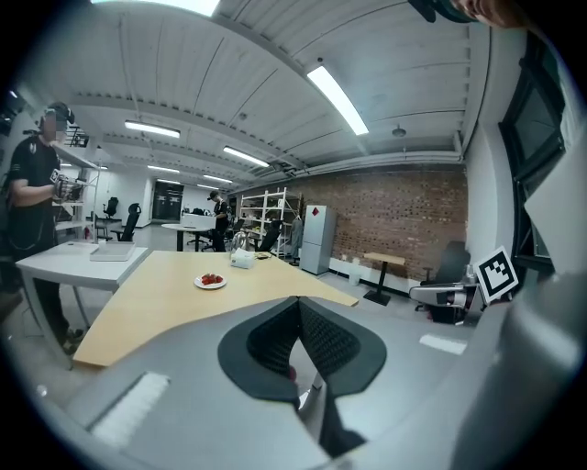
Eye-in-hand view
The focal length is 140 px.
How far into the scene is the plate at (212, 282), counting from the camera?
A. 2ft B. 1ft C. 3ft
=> A. 2ft
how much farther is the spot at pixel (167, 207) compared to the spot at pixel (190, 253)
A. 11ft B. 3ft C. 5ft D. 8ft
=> A. 11ft
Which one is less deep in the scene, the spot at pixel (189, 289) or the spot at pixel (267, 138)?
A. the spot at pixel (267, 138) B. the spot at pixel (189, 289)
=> B. the spot at pixel (189, 289)
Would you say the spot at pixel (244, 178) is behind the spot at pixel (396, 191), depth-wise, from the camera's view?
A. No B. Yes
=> B. Yes
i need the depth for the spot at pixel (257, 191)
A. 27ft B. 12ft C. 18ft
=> C. 18ft
